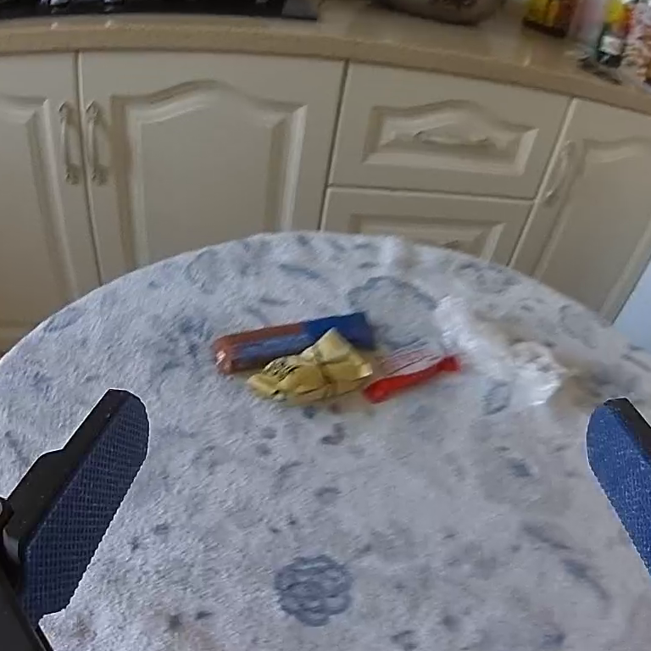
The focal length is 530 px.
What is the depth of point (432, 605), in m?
0.228
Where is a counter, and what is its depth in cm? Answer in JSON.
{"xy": [211, 37], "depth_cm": 71.0}
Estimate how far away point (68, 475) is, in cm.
7.6
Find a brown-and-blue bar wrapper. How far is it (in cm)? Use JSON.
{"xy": [289, 340], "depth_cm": 34.1}
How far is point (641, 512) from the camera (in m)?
0.083
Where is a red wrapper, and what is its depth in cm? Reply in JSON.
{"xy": [414, 376], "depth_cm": 35.0}
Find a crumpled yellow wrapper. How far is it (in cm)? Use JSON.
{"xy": [313, 374], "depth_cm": 32.3}
